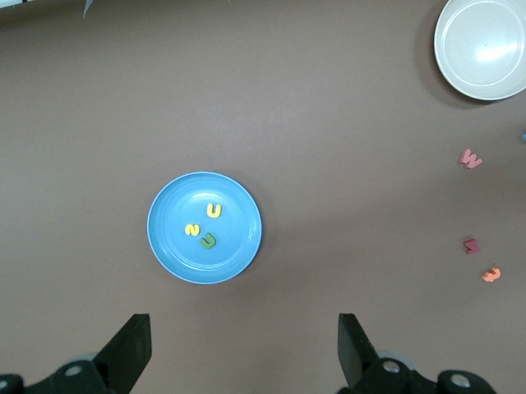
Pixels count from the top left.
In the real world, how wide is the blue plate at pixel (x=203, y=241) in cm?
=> 19.7 centimetres
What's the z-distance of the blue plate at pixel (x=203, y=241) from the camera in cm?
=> 56.4 centimetres
